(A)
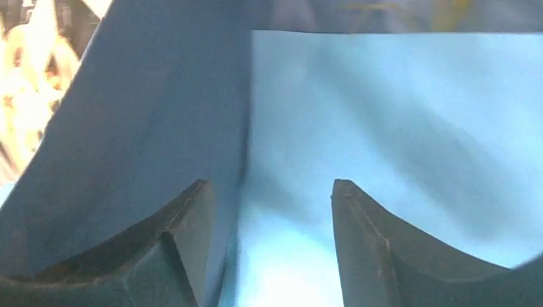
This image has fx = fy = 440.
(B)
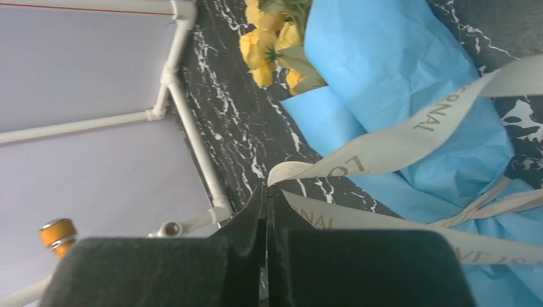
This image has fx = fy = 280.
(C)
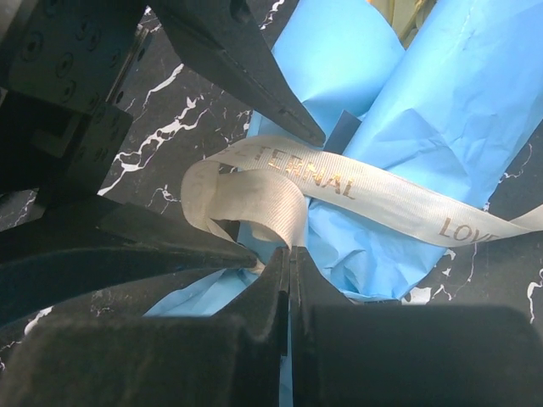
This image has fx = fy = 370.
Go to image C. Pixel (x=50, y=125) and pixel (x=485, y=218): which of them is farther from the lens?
pixel (x=485, y=218)
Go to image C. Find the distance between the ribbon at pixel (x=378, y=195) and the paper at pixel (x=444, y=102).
5.3cm
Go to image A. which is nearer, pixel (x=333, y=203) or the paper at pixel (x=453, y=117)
pixel (x=333, y=203)
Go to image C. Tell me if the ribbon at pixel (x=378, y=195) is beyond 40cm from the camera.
no
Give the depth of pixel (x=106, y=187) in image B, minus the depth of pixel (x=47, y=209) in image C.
57.1cm
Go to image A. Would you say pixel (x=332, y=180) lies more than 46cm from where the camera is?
no
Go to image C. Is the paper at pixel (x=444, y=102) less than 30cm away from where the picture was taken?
yes
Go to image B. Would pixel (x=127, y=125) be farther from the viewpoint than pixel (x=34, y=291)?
yes
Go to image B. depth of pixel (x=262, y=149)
47.5cm
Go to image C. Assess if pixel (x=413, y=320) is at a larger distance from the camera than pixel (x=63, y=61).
no
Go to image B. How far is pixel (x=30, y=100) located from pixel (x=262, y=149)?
52.1cm
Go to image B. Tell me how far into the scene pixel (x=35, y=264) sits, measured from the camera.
57.1cm
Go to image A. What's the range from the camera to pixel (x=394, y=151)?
23.8cm
